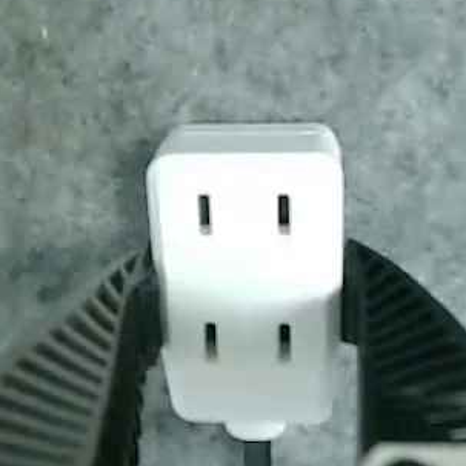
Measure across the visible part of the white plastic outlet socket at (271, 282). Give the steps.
Physical size ≈ 2.9 cm
Opposite edges: (160, 282), (342, 282)
Size in the image = 342 − 160 = 182 px
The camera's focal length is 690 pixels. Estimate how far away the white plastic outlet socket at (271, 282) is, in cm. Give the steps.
Distance = focal length × physical size / size in the image = 690 × 2.9 / 182 = 11.0 cm
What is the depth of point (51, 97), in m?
0.12
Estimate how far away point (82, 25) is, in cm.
11.6
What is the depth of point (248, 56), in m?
0.12
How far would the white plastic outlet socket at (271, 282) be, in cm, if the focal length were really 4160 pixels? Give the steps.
Distance = focal length × physical size / size in the image = 4160 × 2.9 / 182 = 66.3 cm
